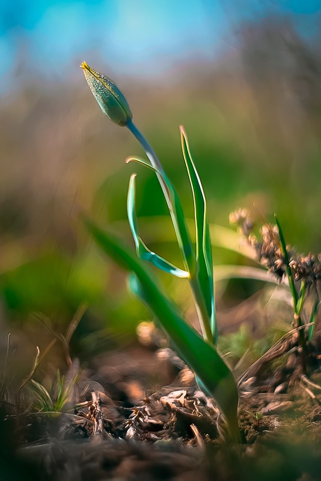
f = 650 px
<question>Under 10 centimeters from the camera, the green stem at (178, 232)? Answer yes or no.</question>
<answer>No.</answer>
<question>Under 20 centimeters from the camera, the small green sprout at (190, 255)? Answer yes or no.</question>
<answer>No.</answer>
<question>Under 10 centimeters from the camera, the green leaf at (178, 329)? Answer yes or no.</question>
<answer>No.</answer>
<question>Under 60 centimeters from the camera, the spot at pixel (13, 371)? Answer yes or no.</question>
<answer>Yes.</answer>
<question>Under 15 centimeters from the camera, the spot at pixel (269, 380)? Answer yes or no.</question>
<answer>No.</answer>
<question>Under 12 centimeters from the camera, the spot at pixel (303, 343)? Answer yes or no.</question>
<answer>No.</answer>
